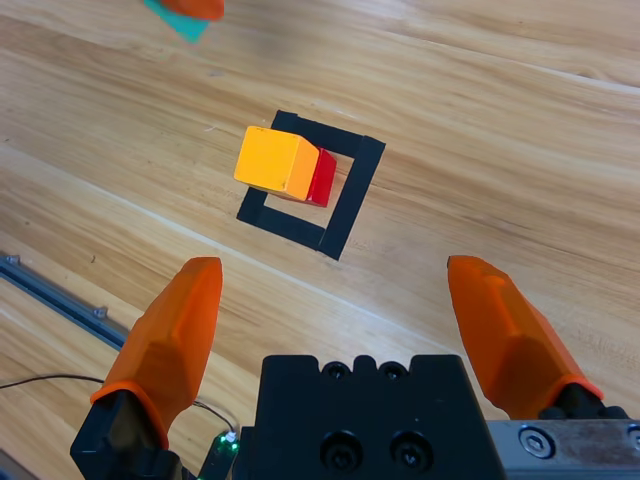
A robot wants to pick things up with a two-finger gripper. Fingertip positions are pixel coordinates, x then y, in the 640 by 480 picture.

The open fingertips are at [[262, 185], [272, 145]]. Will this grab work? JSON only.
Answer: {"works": false, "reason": "too_narrow"}

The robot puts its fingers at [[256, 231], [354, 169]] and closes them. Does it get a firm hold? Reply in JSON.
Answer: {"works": false, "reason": "slips"}

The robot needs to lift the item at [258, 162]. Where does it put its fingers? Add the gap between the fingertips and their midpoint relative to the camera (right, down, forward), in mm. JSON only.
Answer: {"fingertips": [[240, 203], [334, 138]], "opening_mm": 84, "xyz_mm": [-24, -56, 285]}

